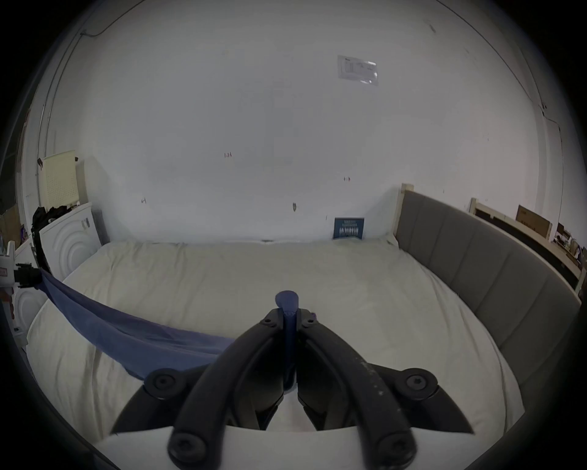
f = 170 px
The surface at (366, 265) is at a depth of 67 centimeters.
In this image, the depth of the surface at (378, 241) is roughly 87 centimeters.
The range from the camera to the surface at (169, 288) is 52 centimeters.
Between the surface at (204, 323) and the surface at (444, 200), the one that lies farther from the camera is the surface at (444, 200).
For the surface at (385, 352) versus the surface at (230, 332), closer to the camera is the surface at (385, 352).
